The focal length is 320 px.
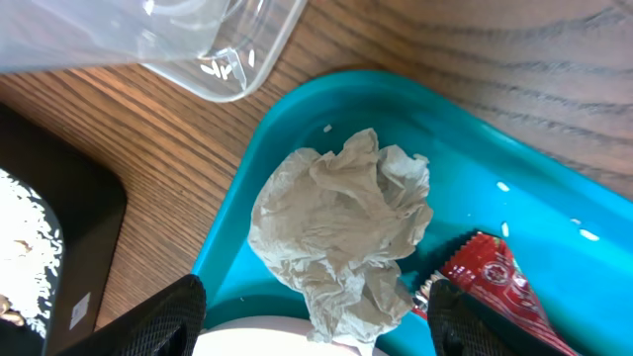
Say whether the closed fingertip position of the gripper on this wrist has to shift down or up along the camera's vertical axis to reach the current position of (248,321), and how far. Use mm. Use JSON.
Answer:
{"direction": "down", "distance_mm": 39}

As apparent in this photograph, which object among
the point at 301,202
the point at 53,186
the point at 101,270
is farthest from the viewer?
the point at 101,270

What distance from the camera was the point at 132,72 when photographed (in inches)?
6.17

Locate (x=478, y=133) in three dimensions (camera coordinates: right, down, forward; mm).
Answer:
(55, -16, 108)

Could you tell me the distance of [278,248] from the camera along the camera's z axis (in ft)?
0.374

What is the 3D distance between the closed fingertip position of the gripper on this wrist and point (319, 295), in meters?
0.009

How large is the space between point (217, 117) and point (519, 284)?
0.486 ft

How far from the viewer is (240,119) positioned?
150 mm

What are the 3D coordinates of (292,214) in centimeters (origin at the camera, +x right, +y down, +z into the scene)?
(-0.9, 1.2, 11.3)

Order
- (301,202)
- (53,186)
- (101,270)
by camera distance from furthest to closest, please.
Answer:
(101,270) > (53,186) > (301,202)

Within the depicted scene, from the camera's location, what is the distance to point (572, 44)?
0.110m

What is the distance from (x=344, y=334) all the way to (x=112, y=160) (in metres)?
0.153

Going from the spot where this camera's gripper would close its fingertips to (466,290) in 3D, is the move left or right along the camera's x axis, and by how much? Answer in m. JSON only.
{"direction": "right", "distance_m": 0.059}

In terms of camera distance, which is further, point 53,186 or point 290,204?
point 53,186

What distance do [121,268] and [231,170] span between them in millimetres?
110

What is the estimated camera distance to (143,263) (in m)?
0.195

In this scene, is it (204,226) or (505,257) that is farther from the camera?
(204,226)

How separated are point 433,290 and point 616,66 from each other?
9.9 centimetres

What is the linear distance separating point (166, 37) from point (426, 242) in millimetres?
143

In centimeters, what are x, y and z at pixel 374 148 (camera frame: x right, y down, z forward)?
(2.0, -1.1, 11.3)

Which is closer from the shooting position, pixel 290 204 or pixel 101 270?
pixel 290 204

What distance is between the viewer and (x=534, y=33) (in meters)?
0.112

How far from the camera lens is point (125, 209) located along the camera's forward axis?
0.603ft

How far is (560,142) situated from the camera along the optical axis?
0.120 meters

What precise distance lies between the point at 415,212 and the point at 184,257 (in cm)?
13.7

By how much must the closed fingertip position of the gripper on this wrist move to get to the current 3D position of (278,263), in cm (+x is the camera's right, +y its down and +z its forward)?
(-1.4, -0.2, 2.5)

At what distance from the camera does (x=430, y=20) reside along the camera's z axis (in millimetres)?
118
